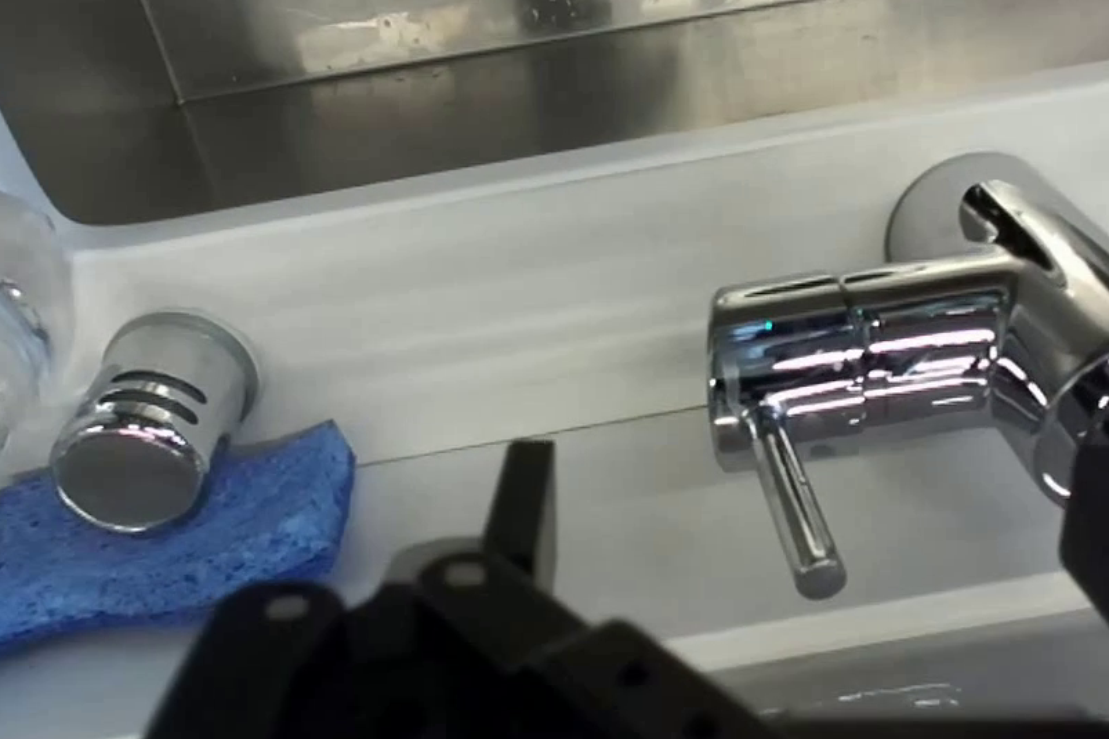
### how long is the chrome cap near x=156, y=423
6.7 centimetres

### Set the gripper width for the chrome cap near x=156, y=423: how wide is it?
3.8 centimetres

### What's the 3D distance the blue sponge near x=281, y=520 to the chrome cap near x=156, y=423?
4.1 centimetres

